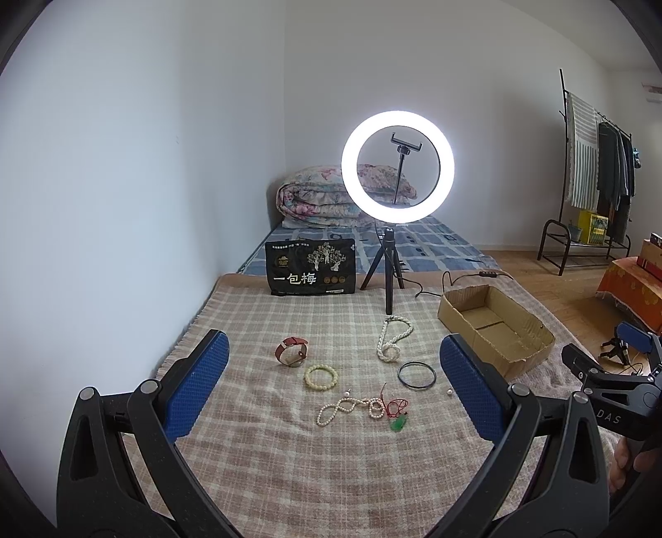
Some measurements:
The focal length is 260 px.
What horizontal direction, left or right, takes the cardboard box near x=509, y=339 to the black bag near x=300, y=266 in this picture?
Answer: left
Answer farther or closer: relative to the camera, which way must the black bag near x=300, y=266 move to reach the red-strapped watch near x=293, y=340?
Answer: closer
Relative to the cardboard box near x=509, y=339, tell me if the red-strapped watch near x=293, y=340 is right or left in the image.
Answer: left
